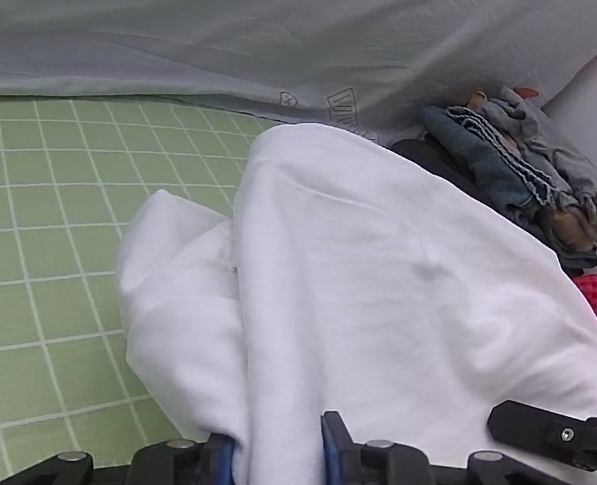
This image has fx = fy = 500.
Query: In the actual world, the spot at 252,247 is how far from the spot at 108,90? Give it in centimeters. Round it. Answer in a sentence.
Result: The 3D distance between the spot at 252,247 and the spot at 108,90 comes to 39 centimetres.
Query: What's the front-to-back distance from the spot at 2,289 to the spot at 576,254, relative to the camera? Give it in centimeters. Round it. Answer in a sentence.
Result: From the viewpoint, the spot at 576,254 is farther than the spot at 2,289 by approximately 44 centimetres.
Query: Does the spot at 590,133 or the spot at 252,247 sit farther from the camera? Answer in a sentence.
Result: Of the spot at 590,133 and the spot at 252,247, the camera is farther from the spot at 590,133.
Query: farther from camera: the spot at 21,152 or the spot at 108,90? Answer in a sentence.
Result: Between the spot at 21,152 and the spot at 108,90, the more distant from the lens is the spot at 108,90.
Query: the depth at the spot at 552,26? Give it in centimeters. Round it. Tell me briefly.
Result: The spot at 552,26 is at a depth of 65 centimetres.
